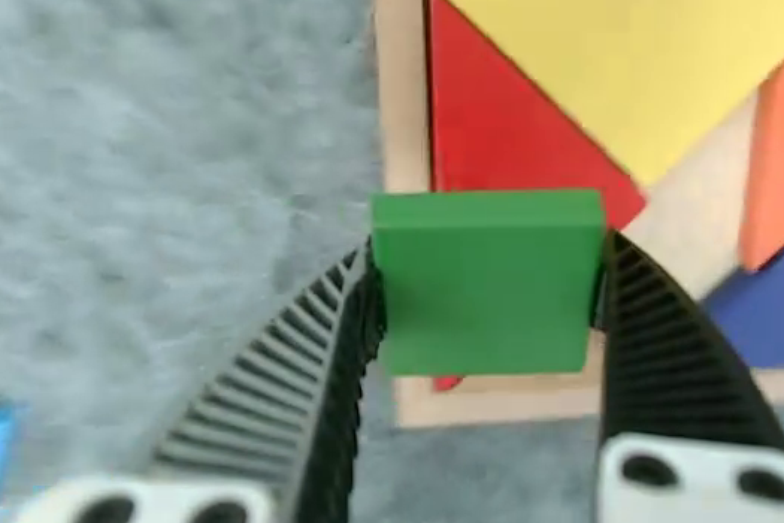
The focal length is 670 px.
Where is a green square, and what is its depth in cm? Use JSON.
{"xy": [487, 272], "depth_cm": 11.5}
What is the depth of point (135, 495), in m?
0.071
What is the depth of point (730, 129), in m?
0.159
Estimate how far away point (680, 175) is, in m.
0.162
